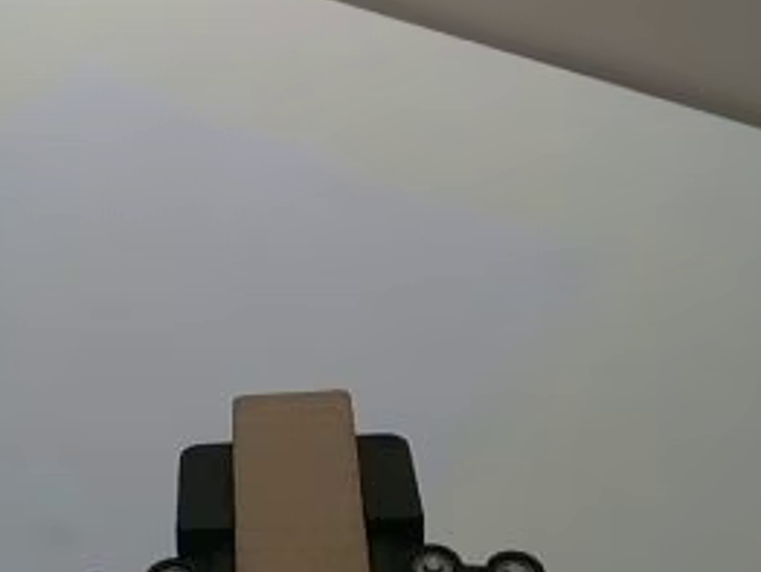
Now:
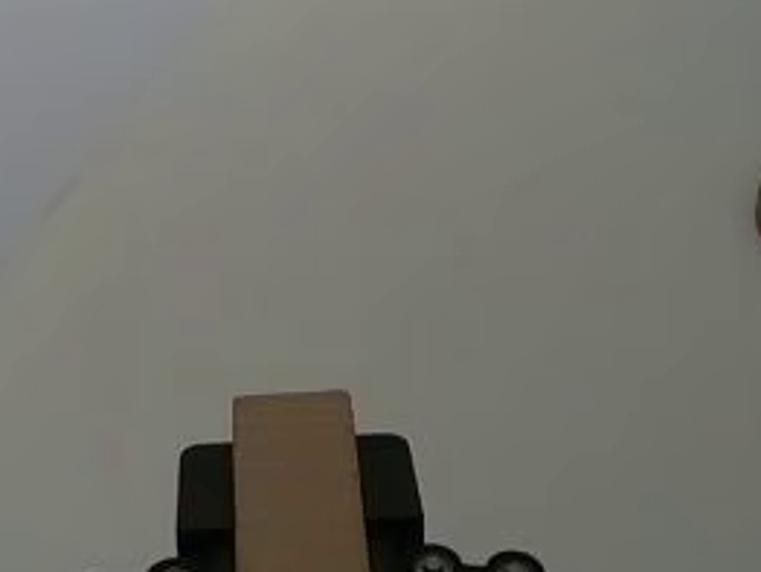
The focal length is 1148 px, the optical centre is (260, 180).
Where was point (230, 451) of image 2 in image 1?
on the gripper
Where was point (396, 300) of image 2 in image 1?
out of view
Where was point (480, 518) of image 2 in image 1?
out of view
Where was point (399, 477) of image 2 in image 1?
on the gripper
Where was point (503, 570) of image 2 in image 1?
on the gripper
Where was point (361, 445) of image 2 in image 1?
on the gripper
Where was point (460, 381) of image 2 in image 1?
out of view
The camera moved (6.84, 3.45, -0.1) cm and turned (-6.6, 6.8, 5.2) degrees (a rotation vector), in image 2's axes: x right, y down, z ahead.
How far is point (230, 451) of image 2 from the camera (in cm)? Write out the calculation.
In image 1: it moves with the camera, so can't triangulate
Depth ≈ 16.5 cm
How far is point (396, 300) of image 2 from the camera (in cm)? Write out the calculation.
In image 1: out of view, so can't triangulate
Depth ≈ 29.8 cm
